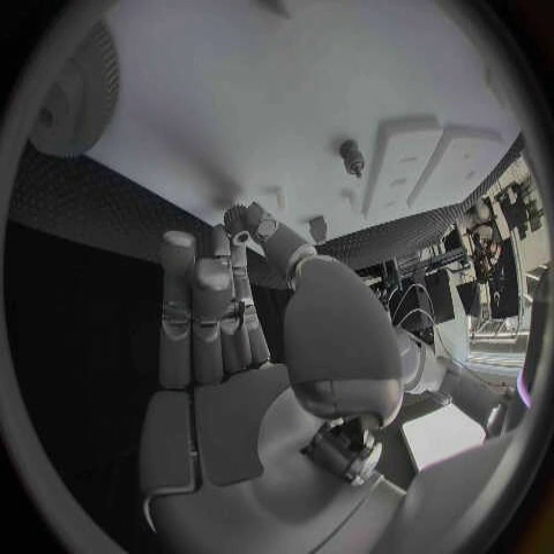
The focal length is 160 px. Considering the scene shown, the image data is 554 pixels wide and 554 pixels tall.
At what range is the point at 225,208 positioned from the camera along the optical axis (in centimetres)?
13.1

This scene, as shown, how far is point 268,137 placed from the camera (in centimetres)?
7.9

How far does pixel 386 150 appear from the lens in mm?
78

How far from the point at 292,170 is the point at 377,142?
66mm

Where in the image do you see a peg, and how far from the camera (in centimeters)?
(350, 156), 8.3 centimeters

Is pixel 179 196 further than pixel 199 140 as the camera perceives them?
Yes

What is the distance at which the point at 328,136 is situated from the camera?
3.15 inches

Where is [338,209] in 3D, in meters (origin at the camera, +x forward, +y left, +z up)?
(0.162, -0.076, 0.061)

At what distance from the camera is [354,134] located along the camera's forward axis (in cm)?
7.7

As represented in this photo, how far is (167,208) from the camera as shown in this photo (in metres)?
0.115

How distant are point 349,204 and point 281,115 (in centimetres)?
12.0

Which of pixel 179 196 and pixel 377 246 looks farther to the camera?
pixel 377 246

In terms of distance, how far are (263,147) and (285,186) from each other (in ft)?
0.130

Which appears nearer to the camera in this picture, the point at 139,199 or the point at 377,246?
the point at 139,199

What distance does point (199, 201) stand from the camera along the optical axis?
4.55 inches

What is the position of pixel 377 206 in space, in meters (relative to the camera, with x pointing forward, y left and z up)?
(0.146, -0.121, 0.064)

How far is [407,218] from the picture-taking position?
201 mm

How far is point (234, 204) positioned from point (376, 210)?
6.25 inches
